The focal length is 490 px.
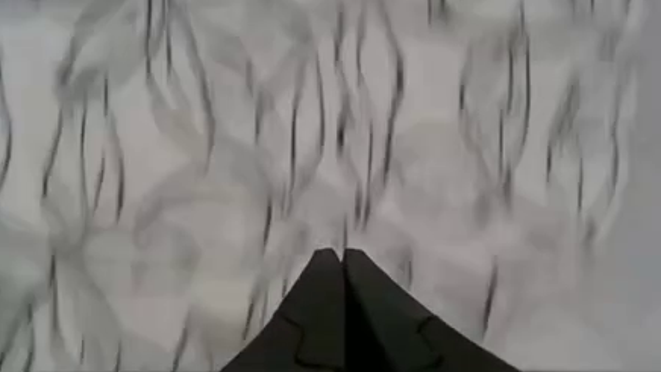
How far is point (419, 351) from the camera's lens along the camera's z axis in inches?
2.52

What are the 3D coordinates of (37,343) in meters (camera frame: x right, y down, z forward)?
(-0.101, 0.054, 0.160)

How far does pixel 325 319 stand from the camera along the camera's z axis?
7.2 centimetres

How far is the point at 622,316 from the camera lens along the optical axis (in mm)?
206

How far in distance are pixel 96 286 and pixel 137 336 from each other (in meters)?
0.023

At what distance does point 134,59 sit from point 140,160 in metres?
0.038

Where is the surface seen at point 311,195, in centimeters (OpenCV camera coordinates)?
(-0.7, 0.3, 18.5)

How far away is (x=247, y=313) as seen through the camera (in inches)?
6.93

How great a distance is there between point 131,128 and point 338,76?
81mm

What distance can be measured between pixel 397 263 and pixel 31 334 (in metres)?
0.133

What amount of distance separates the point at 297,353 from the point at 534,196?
16.6 cm

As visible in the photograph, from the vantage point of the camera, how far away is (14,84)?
0.547 feet

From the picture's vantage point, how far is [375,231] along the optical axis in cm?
18.9

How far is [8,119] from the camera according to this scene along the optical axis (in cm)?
16.5

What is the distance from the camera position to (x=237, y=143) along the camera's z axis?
181 millimetres

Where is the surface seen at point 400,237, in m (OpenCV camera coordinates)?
(0.027, 0.020, 0.190)

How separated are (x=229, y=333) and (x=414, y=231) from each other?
0.259 feet

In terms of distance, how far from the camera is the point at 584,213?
0.680 feet
